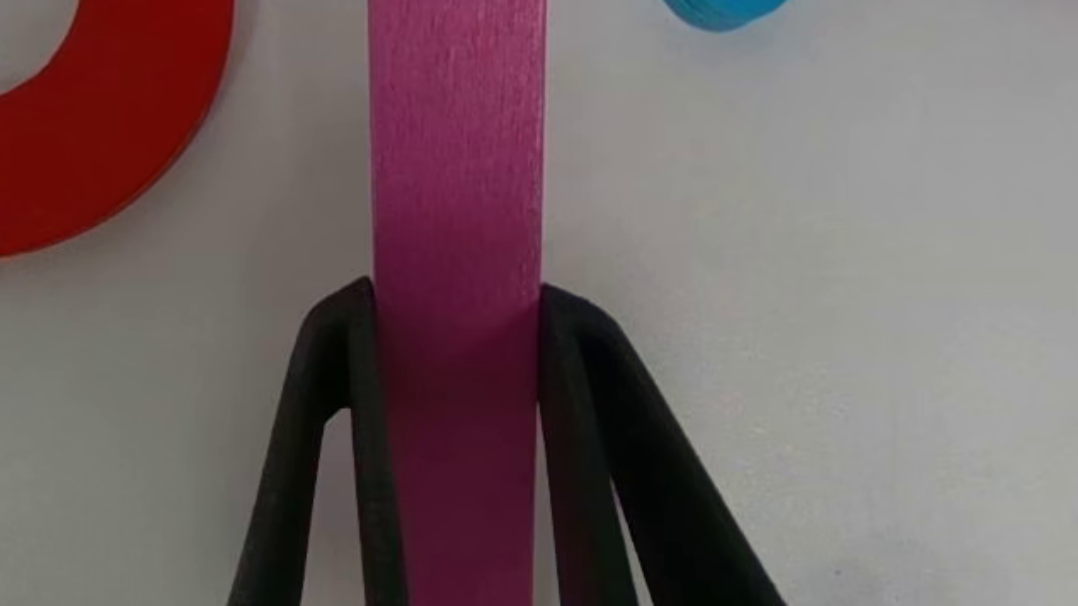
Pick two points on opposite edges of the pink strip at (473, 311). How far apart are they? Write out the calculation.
True size ≈ 1.7 cm
Edge pixels: (377, 311), (539, 311)
Size in the image = 539 − 377 = 162 px
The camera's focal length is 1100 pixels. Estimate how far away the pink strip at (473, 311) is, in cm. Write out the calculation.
Depth = focal length × true size / size in the image = 1100 × 1.7 / 162 = 11.5 cm
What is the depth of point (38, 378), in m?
0.137
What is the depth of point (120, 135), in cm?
13.2
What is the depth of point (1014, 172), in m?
0.161
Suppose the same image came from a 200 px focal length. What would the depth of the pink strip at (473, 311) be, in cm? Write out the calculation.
Depth = focal length × true size / size in the image = 200 × 1.7 / 162 = 2.1 cm
